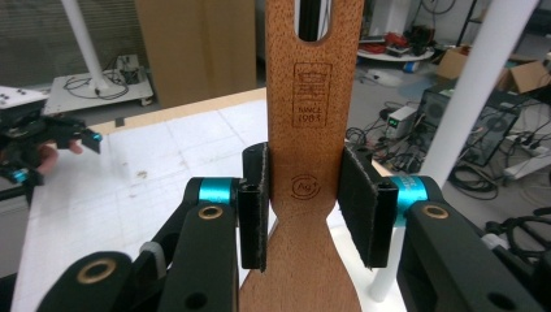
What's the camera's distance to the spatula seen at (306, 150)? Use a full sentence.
Measured from the camera, the spatula seen at (306, 150) is 0.091 m away.

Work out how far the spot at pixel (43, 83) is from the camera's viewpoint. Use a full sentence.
Along the camera's viewing axis, the spot at pixel (43, 83) is 2.250 m out.

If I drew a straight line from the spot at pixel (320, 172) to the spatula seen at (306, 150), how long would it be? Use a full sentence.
The vector from the spot at pixel (320, 172) to the spatula seen at (306, 150) has a length of 0.010 m.

